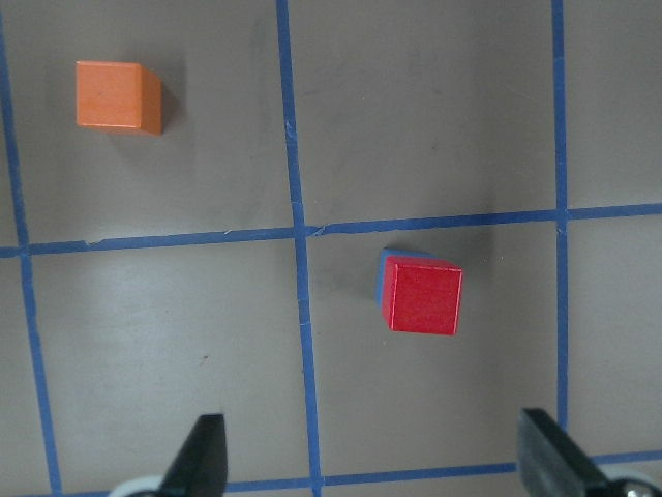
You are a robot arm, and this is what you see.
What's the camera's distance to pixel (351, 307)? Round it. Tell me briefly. It's about 44 cm away.
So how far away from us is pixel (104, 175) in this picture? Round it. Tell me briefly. Estimated at 42 cm.
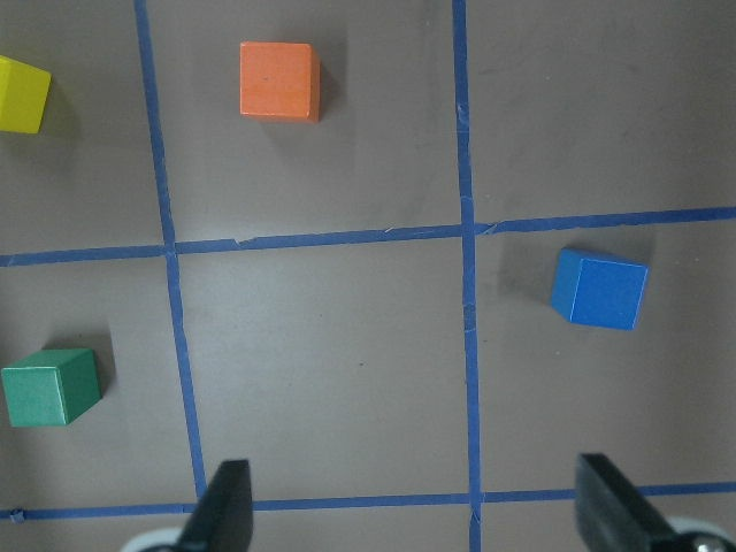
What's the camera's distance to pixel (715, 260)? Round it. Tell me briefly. It's about 43 cm away.
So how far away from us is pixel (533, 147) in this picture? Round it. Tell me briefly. Estimated at 42 cm.
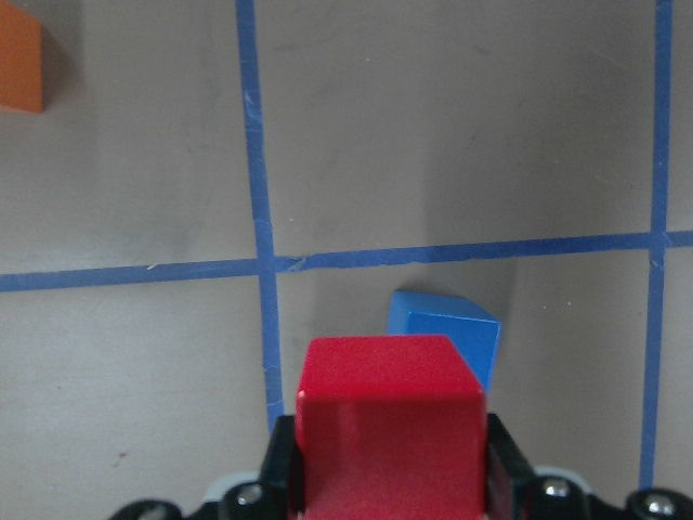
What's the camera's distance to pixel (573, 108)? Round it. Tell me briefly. It's about 29 cm away.
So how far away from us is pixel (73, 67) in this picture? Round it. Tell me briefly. Estimated at 27 cm.
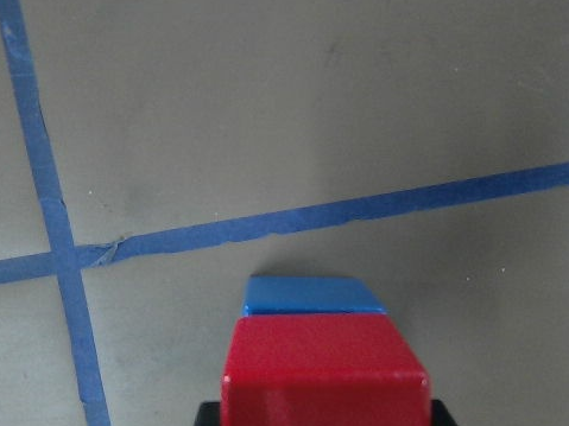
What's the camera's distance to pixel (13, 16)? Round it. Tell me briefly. It's about 22 cm away.
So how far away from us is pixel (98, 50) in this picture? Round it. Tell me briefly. Estimated at 22 cm.
